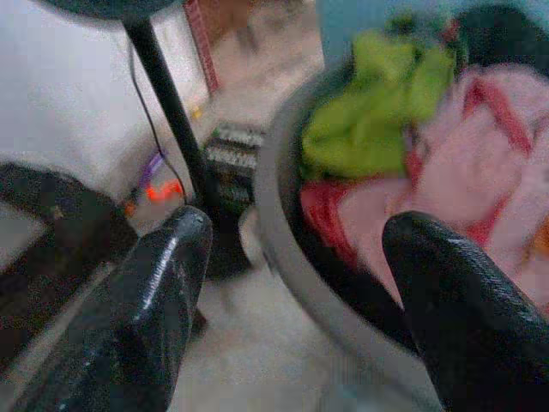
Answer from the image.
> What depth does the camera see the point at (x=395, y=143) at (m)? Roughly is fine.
0.27m
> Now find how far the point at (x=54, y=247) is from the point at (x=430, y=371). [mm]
476mm
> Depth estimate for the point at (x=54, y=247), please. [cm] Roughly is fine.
43cm
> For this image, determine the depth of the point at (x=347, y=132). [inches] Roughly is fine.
11in
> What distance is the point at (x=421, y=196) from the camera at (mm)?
244mm
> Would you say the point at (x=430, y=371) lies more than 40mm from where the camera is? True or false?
true
